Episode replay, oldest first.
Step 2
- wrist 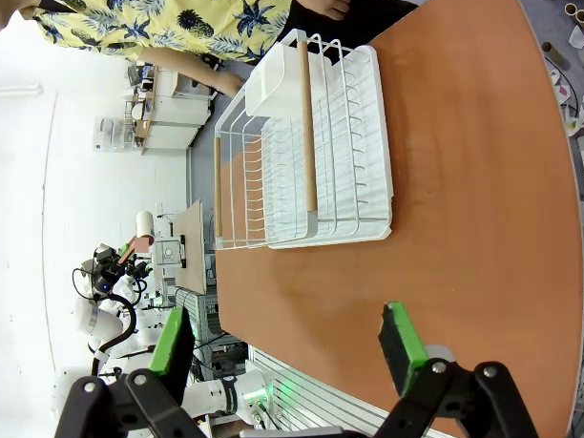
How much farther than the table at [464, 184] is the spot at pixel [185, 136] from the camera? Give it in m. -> Estimated 3.5 m.
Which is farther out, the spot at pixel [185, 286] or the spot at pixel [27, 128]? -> The spot at pixel [27, 128], by depth.
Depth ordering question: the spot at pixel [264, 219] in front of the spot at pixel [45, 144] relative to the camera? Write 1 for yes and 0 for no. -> 1
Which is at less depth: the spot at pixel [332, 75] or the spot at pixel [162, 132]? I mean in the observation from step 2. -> The closer one is the spot at pixel [332, 75].
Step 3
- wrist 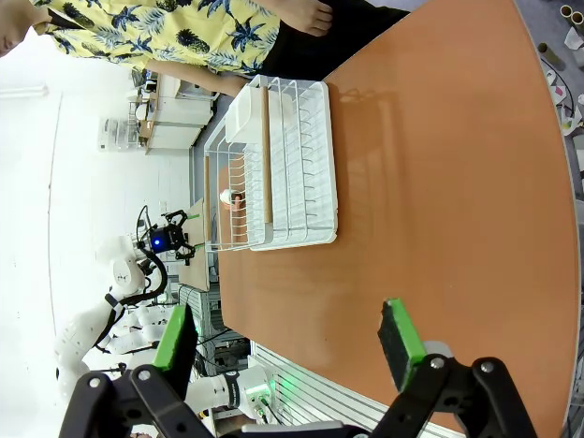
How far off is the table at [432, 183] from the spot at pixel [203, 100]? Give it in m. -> Roughly 3.7 m.
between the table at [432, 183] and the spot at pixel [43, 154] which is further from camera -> That's the spot at pixel [43, 154].
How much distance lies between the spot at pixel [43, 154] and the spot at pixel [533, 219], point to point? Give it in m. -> Approximately 4.3 m.
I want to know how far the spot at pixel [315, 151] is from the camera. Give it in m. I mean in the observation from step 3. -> 0.7 m, roughly.
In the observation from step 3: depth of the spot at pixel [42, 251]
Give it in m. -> The camera is 3.0 m from the spot at pixel [42, 251].
